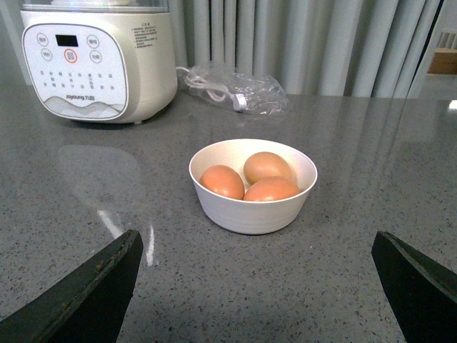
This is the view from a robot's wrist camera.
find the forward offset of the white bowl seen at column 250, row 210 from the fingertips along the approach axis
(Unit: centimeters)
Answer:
10.3
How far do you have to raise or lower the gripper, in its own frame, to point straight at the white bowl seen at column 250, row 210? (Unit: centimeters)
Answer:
6.5 down
